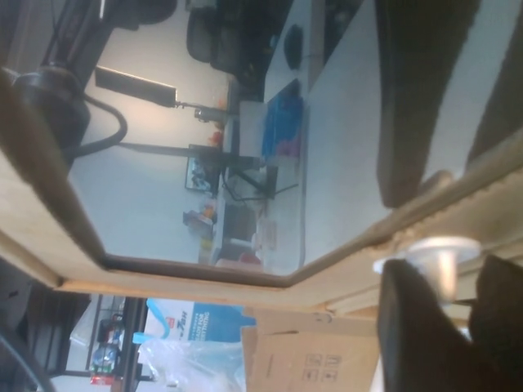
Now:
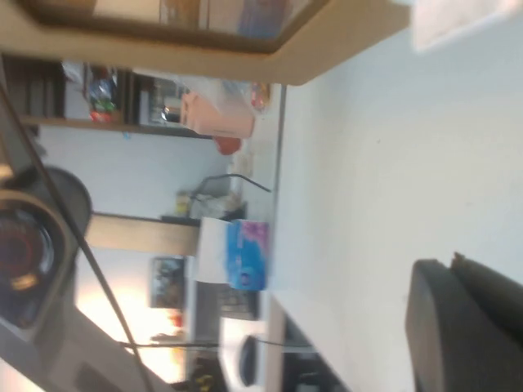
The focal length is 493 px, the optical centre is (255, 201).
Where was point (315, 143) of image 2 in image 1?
out of view
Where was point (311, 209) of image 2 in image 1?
out of view
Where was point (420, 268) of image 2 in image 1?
on the gripper
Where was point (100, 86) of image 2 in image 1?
[104, 352]
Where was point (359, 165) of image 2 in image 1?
out of view
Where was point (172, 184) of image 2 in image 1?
out of view
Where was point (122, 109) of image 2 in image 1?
[123, 377]
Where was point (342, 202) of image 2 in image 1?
out of view
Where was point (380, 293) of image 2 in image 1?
out of view
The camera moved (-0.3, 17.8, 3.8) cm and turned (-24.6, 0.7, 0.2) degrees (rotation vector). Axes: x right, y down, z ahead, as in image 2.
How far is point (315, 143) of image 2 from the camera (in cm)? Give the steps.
Match in image 1: out of view, so can't triangulate
Estimated depth: about 70.1 cm
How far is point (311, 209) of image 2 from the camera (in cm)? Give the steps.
Match in image 1: out of view, so can't triangulate
Estimated depth: about 70.0 cm
